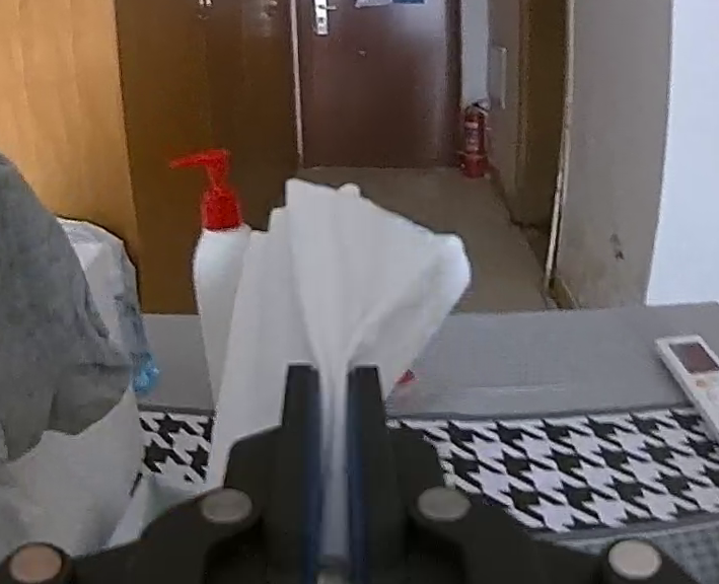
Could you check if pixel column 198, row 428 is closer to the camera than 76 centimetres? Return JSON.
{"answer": true}
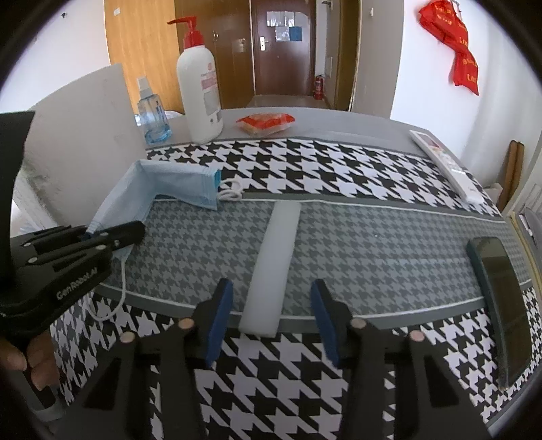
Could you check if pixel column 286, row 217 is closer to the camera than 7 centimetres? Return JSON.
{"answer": false}
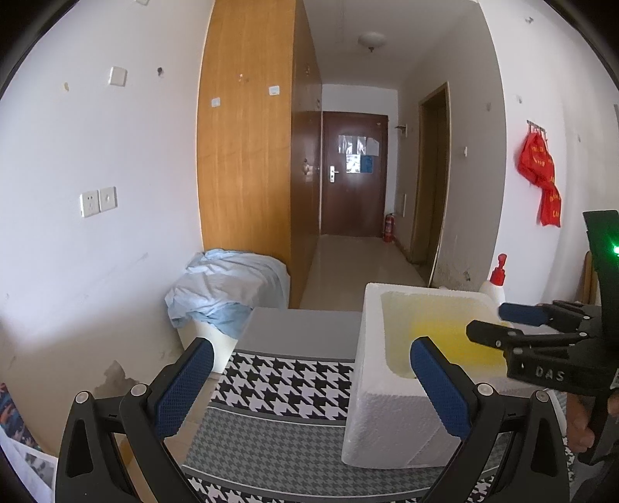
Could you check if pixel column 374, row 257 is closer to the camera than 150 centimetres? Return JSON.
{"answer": false}
